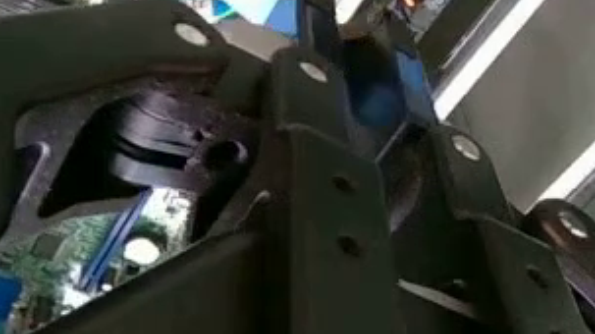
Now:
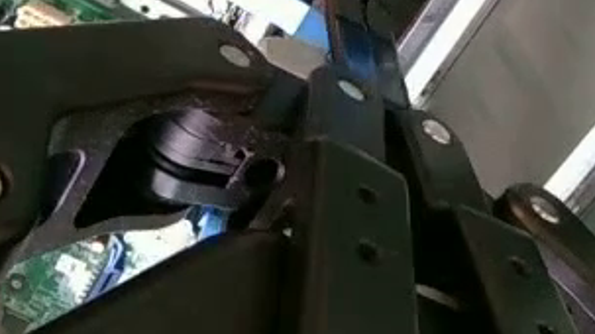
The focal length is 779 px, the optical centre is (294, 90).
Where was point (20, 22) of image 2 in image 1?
out of view
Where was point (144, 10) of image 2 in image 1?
out of view
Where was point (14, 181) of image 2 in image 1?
on the gripper
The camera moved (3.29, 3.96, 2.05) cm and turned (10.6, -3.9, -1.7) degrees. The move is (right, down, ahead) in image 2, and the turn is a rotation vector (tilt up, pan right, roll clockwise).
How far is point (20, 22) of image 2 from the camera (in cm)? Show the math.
Match in image 1: out of view, so can't triangulate
Depth by eye ≈ 31.8 cm
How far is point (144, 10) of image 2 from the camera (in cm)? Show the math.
Match in image 1: out of view, so can't triangulate
Depth by eye ≈ 33.5 cm
